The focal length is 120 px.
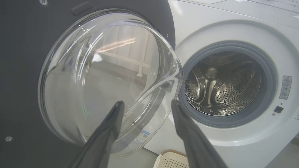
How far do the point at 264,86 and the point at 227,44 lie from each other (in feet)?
0.633

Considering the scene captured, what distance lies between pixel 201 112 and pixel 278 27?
376 millimetres

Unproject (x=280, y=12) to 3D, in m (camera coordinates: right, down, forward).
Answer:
(0.368, -0.201, 0.303)

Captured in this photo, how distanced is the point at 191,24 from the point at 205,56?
4.55 inches

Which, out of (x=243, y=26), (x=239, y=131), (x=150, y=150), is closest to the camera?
(x=243, y=26)

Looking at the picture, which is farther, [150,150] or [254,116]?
[150,150]

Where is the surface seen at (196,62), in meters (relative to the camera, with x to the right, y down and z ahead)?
(0.170, -0.077, 0.425)

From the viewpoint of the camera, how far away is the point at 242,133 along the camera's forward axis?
0.453m

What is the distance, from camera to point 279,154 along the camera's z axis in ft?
1.358

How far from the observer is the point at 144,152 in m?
0.632

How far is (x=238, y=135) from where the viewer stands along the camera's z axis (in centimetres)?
46.1

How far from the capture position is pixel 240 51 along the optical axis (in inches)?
14.69

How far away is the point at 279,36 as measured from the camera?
32.6 centimetres

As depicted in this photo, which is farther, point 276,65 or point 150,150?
point 150,150

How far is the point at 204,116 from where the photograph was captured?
50.0 centimetres

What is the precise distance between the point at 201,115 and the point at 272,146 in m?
0.269

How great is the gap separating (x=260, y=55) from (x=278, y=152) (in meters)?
0.369

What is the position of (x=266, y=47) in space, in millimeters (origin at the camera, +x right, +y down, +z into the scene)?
(358, -112, 348)

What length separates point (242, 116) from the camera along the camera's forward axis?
441mm

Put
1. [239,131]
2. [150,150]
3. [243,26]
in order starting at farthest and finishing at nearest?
[150,150] → [239,131] → [243,26]

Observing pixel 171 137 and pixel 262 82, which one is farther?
pixel 171 137

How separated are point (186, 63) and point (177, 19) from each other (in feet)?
0.493

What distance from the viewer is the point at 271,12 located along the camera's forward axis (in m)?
0.310
